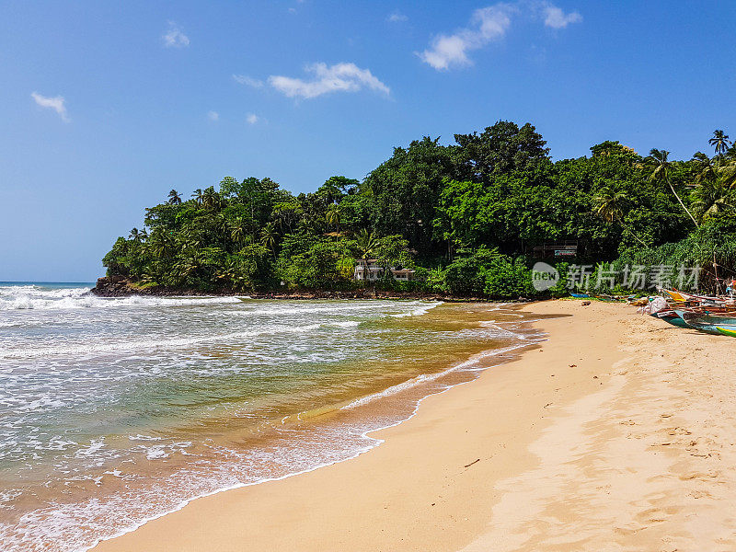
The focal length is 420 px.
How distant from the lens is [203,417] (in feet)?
22.2

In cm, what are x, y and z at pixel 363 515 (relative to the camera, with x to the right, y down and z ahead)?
(-3, 198, 343)

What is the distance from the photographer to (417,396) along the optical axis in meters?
7.96

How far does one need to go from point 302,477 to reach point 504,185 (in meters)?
45.8

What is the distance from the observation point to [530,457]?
14.0 feet

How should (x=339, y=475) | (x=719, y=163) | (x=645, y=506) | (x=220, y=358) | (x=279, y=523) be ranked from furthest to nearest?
1. (x=719, y=163)
2. (x=220, y=358)
3. (x=339, y=475)
4. (x=279, y=523)
5. (x=645, y=506)

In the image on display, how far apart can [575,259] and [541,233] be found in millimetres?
4262

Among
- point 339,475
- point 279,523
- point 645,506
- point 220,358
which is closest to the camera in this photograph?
point 645,506

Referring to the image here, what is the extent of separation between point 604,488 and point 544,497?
0.46 meters

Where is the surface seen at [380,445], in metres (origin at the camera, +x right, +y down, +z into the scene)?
(0.16, 2.20, 5.39)

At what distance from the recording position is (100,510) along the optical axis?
12.7ft

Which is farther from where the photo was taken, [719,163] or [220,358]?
[719,163]

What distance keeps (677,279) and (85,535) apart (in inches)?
1387

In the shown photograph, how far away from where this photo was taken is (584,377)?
812 cm

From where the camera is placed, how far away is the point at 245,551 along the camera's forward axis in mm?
3092

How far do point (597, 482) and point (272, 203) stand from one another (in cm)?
6817

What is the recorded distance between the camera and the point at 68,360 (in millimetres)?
11484

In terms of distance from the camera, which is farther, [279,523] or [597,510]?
[279,523]

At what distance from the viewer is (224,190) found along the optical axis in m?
72.5

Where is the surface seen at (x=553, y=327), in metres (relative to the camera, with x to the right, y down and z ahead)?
(8.52, 2.39, 19.14)

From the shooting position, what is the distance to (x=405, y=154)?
56500 mm

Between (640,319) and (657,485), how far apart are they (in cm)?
1666

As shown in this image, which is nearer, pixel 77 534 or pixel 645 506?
pixel 645 506
